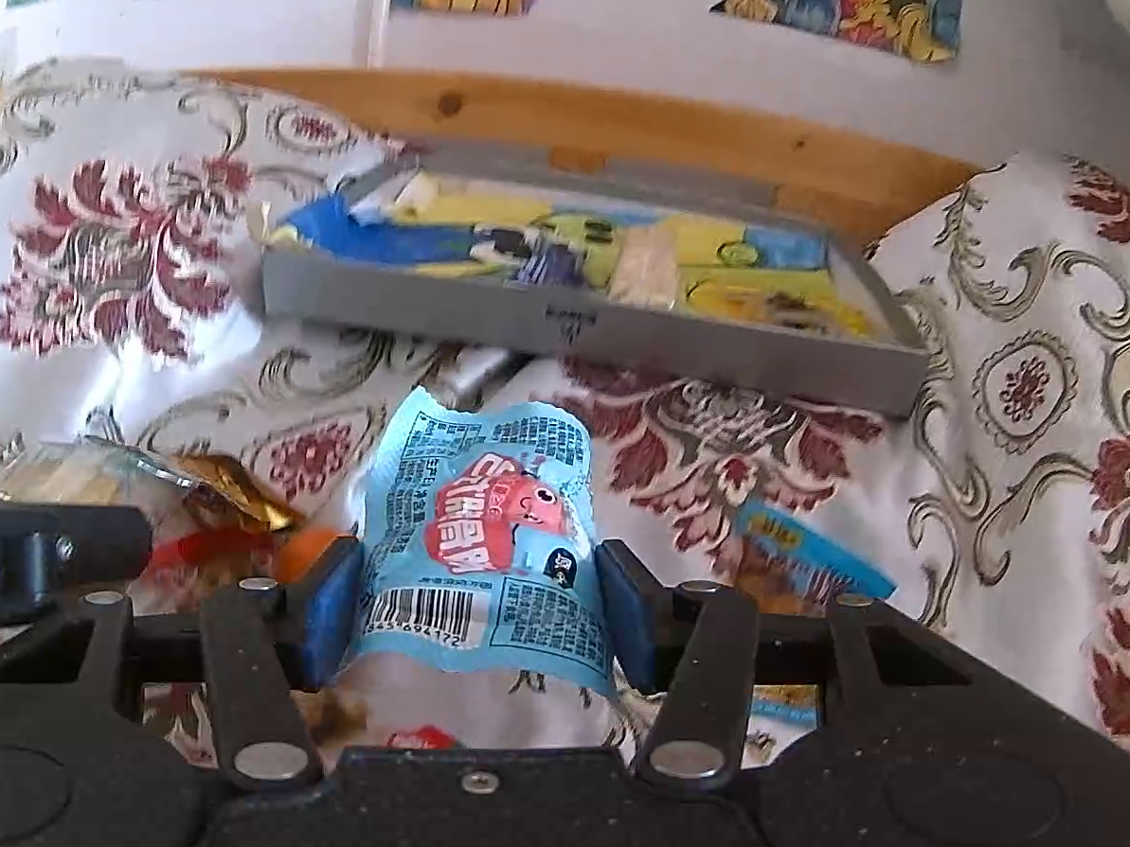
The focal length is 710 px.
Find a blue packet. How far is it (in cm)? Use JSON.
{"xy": [480, 573], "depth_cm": 12.3}
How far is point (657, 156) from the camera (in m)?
0.534
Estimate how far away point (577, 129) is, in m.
0.541
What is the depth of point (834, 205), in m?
0.508
